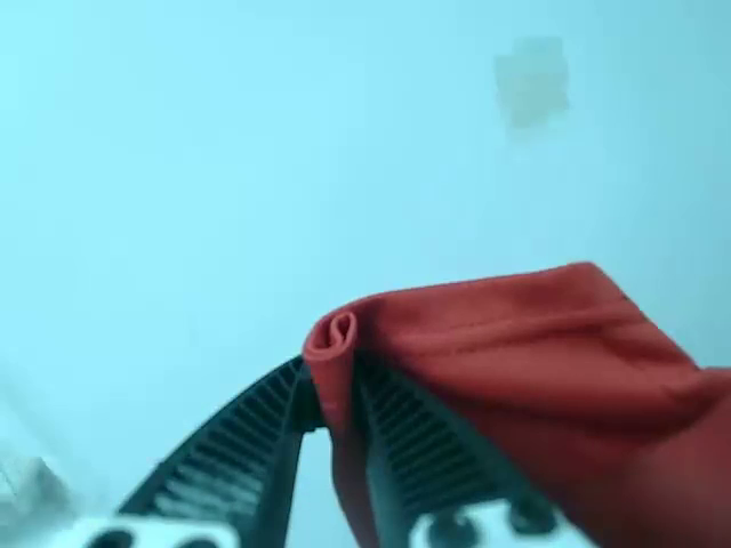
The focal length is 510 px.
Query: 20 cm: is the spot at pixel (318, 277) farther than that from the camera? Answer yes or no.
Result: Yes.
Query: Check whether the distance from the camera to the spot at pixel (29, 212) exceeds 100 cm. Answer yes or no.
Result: No.
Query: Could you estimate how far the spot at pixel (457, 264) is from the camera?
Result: Around 47.0 cm.
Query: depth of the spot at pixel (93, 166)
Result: Around 40.4 cm.
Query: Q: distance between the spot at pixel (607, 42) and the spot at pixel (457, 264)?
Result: Around 22.1 cm.
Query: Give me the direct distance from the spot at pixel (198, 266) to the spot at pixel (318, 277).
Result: Around 10.2 cm.
